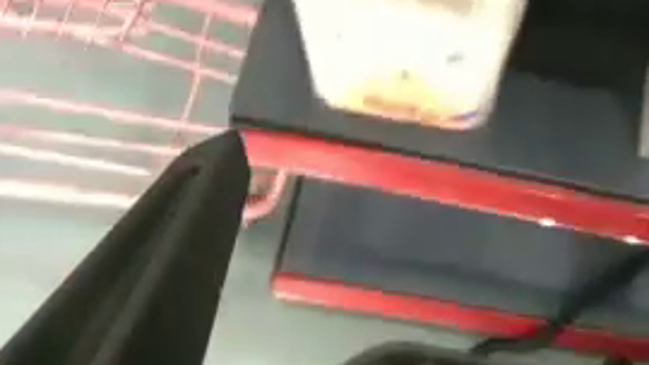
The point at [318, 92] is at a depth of 71 cm.
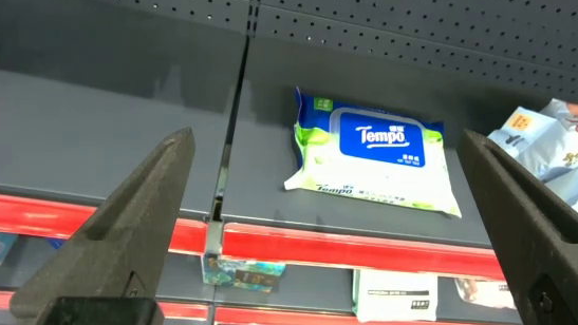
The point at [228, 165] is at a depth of 38 cm.
